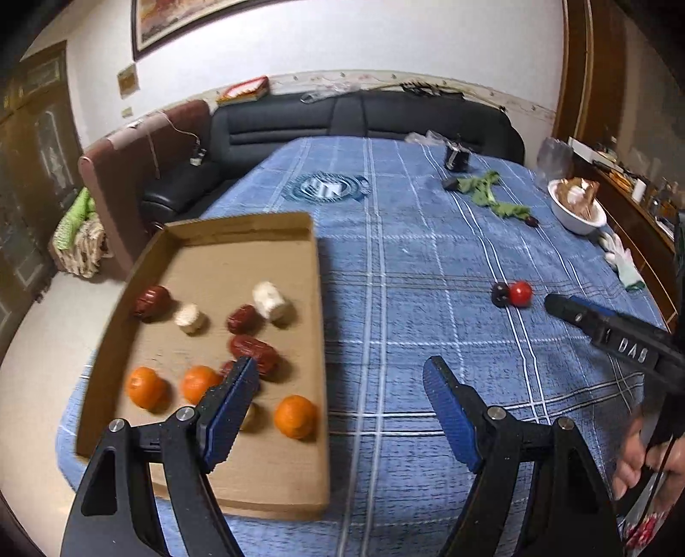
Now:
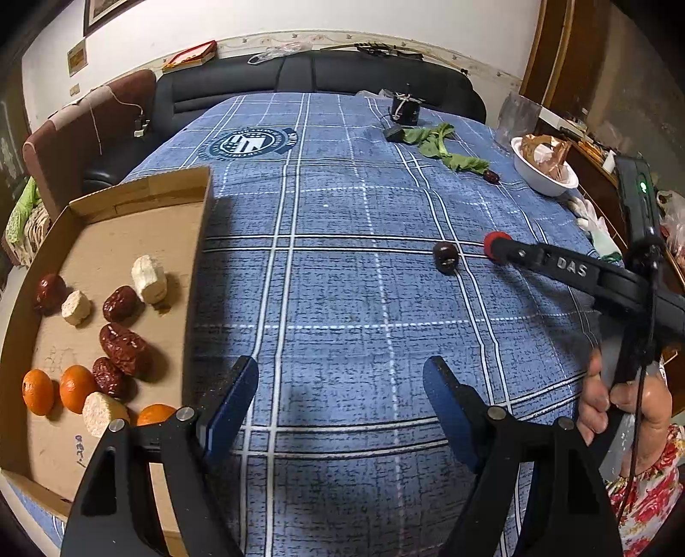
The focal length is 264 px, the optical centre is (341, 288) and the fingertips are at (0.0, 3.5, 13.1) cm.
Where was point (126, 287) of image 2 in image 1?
[250, 306]
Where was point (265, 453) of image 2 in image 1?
[374, 432]
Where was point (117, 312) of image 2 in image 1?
[242, 325]
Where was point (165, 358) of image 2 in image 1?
[290, 364]
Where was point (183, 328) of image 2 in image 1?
[314, 341]
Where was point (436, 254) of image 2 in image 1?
[493, 292]
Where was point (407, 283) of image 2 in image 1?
[470, 313]
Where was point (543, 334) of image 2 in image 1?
[571, 352]
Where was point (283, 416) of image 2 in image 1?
[386, 406]
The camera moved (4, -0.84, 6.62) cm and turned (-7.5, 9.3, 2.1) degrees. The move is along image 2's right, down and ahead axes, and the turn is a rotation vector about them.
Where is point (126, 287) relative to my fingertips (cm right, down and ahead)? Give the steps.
Same point in image 1: (250, 306)
Lens distortion: too large to triangulate
Depth by eye ≈ 14.7 cm
Right of the camera ≈ -15.9 cm
Down from the camera ≈ -0.1 cm
Offset = (right, down, depth) - fingertips = (-15.9, -0.1, 14.7) - (0.0, 3.5, 13.1) = (-15.9, -3.6, 1.6) cm
Would the fingertips close on that exact spot? no
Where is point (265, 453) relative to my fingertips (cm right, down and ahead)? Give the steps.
Same point in image 1: (374, 432)
Lens distortion: too large to triangulate
Depth by eye ≈ 12.0 cm
Right of the camera ≈ -4.2 cm
Down from the camera ≈ 9.1 cm
Offset = (right, down, depth) - fingertips = (-4.2, 9.1, 12.0) - (0.0, 3.5, 13.1) = (-4.2, 5.6, -1.1) cm
Would the fingertips close on that exact spot? no
